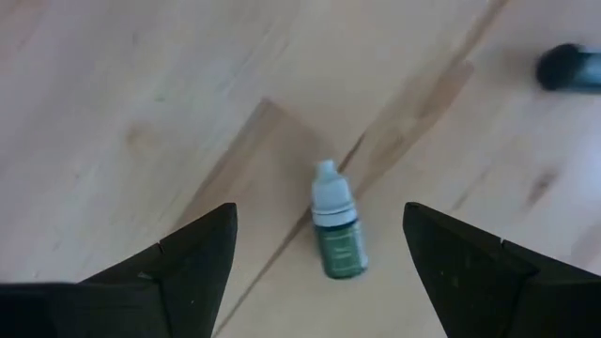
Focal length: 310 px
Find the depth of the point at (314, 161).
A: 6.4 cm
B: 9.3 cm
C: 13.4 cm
C

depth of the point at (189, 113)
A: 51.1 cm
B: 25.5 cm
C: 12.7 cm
C

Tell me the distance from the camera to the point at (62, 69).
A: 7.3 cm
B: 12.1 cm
B

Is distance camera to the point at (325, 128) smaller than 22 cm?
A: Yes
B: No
A

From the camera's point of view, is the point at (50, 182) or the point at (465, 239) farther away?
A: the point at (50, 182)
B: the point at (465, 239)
A

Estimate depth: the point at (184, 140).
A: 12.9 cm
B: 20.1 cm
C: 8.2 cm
A

